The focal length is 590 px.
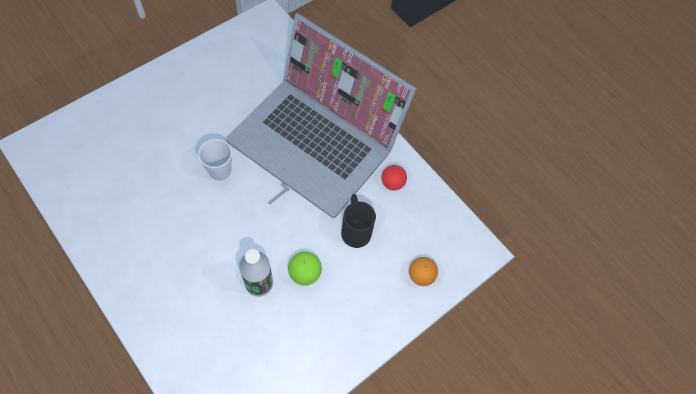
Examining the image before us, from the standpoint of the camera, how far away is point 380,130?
1.46m

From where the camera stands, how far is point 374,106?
1421 millimetres

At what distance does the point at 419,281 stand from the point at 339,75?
1.728 ft

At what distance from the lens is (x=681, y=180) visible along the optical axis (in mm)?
2513

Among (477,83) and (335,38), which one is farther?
(477,83)

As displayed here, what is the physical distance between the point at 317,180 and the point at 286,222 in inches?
5.05

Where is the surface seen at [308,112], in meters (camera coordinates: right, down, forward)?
(-0.102, -0.216, 1.519)

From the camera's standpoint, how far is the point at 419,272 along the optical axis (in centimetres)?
130.3

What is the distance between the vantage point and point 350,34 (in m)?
2.75

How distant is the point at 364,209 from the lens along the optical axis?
1344 mm

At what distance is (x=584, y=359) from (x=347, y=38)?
66.41 inches

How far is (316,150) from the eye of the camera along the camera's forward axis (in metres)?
1.47

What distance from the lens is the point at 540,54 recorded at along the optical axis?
108.96 inches

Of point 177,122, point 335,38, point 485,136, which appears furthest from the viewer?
point 485,136

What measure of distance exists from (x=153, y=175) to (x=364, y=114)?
0.53 m

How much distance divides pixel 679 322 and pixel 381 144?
1.52 metres

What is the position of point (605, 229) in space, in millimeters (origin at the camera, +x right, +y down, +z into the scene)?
(1042, 131, 2392)

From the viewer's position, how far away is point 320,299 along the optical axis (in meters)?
1.32

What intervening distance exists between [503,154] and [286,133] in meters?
1.31

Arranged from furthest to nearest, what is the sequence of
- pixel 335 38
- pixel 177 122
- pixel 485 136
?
pixel 485 136 → pixel 177 122 → pixel 335 38

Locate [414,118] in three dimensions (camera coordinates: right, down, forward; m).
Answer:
(0.291, -0.341, 2.570)

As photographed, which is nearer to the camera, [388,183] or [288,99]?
[388,183]
